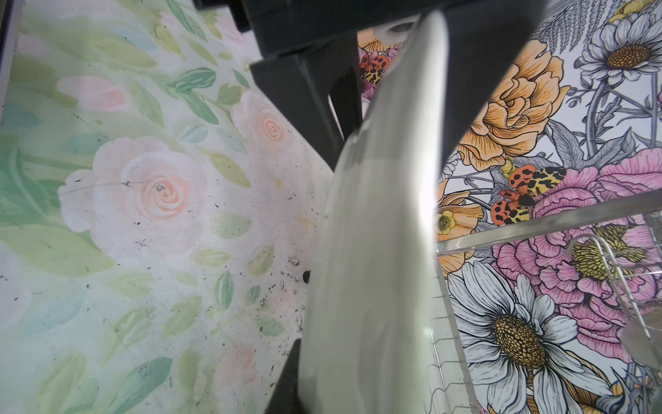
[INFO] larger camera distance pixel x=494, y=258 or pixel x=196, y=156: pixel x=494, y=258
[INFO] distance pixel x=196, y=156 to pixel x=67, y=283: 15 centimeters
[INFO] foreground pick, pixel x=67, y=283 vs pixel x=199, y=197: pixel x=67, y=283
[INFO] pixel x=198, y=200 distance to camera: 25 centimeters
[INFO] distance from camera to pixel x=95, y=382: 16 centimeters
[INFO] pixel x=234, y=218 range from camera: 27 centimeters
